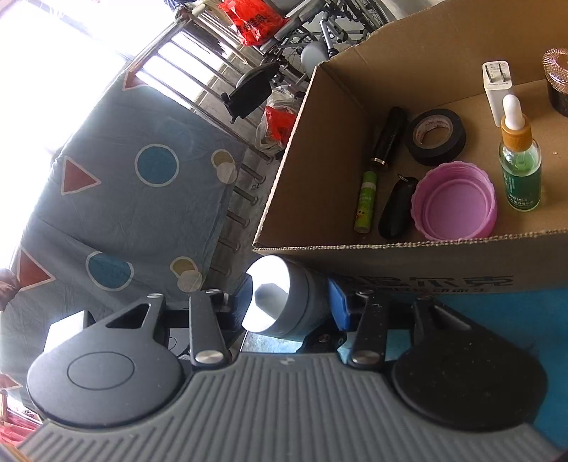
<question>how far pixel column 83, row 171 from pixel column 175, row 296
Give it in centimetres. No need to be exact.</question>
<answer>Looks like 72 cm.</answer>
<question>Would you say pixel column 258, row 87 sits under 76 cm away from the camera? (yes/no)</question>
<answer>No.</answer>
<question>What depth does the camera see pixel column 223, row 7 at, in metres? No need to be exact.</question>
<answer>It's roughly 0.98 m from the lens.</answer>
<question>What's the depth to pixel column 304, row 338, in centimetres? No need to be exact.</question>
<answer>I'd estimate 13 cm.</answer>
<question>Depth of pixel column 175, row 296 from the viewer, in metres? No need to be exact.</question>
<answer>The depth is 1.14 m.</answer>
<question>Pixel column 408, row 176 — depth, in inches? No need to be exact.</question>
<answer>Somewhere near 10 in.</answer>
